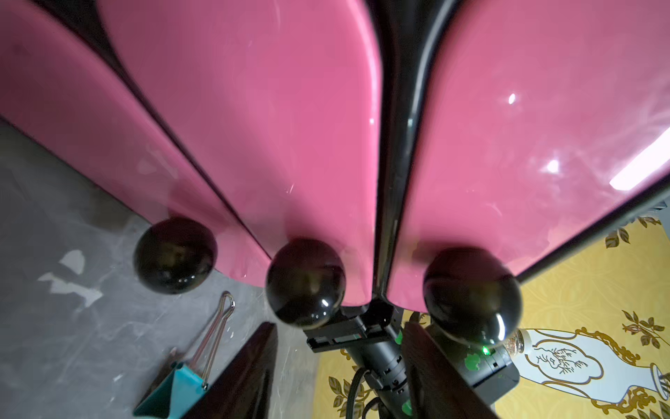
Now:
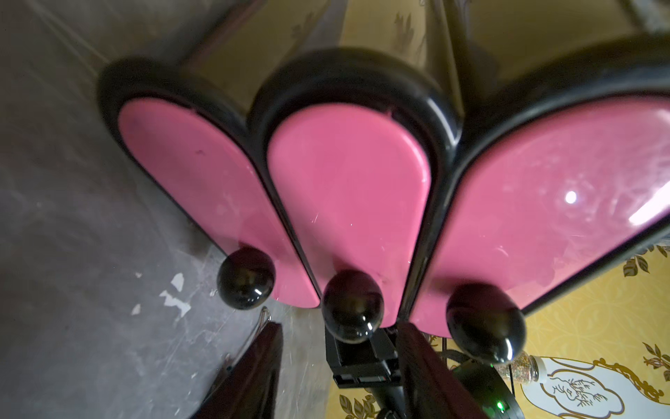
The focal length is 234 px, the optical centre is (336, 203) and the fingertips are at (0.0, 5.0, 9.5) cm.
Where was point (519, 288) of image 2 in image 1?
[513, 250]
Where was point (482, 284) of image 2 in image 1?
[467, 247]
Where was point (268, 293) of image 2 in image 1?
[206, 272]
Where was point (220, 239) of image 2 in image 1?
[141, 206]
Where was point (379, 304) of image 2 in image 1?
[339, 279]
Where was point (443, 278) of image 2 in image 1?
[419, 242]
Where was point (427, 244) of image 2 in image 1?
[397, 197]
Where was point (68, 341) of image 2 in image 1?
out of view
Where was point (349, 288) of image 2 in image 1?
[298, 261]
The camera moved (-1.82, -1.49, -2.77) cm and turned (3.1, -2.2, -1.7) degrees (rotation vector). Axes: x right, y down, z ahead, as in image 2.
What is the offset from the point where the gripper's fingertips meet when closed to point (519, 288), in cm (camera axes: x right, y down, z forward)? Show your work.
In image 1: (513, 250)
Lens distortion: small, but non-square pixels can throw off triangulation
Estimated depth ≈ 9.8 cm
Right of the camera ≈ 7.7 cm
Down from the camera ≈ 3.4 cm
From the fingertips = (right, down, depth) − fingertips = (7.7, 3.4, 9.8) − (0.0, 5.0, 9.5) = (7.7, -1.6, 0.3) cm
Between the fingers? no
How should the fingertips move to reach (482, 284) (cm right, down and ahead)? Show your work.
In image 1: (467, 247)
Lens distortion: small, but non-square pixels can throw off triangulation
Estimated depth ≈ 10.0 cm
Right of the camera ≈ 6.2 cm
Down from the camera ≈ 3.2 cm
From the fingertips = (right, down, depth) − fingertips = (6.2, 3.2, 10.0) − (0.0, 5.0, 9.5) = (6.2, -1.8, 0.5) cm
Between the fingers? no
